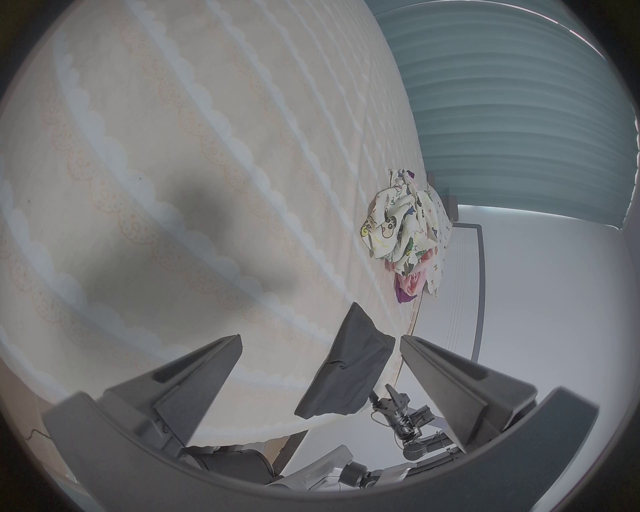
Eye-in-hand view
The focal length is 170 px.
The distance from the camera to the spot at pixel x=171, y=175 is 8.6 centimeters.
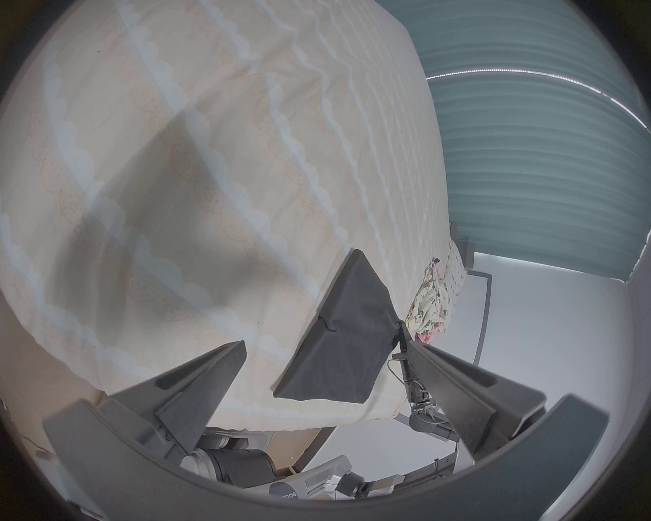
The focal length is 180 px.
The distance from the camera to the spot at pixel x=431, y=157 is 58.9 centimeters.
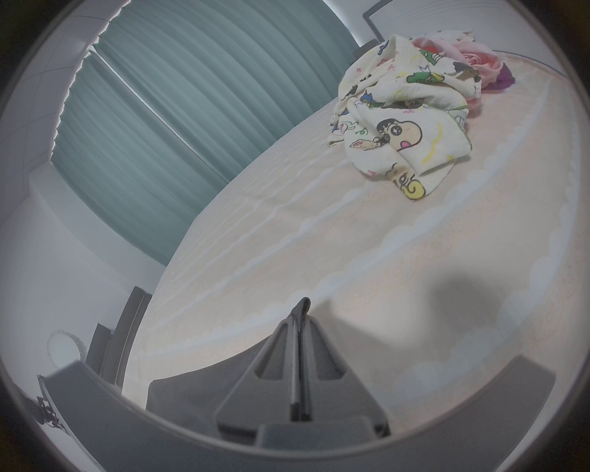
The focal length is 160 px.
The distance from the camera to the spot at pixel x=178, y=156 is 116.0 centimeters.
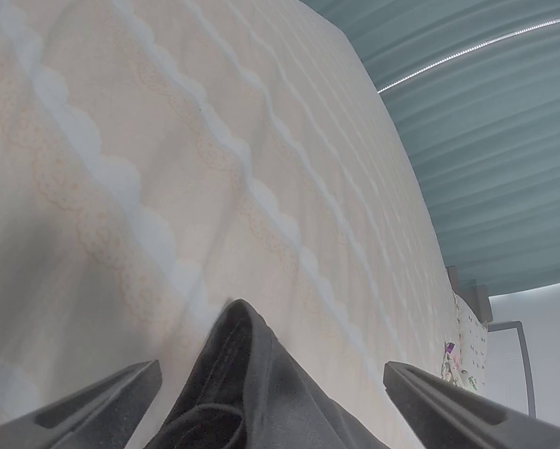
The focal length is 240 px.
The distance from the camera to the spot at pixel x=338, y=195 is 23.9 centimeters.
